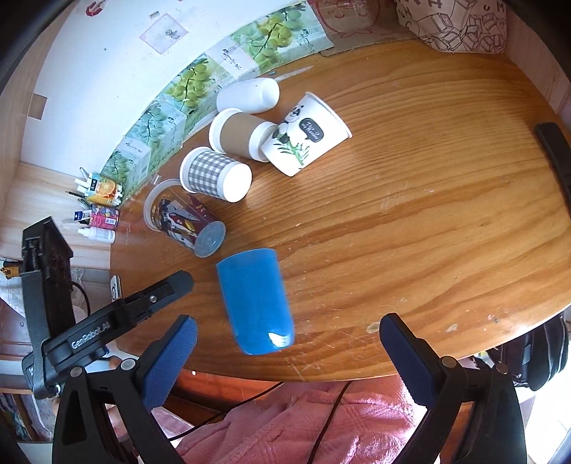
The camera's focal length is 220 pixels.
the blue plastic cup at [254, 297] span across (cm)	6.0
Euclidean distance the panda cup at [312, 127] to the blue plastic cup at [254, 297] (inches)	6.8
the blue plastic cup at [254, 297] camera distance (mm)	197
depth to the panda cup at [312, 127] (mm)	192
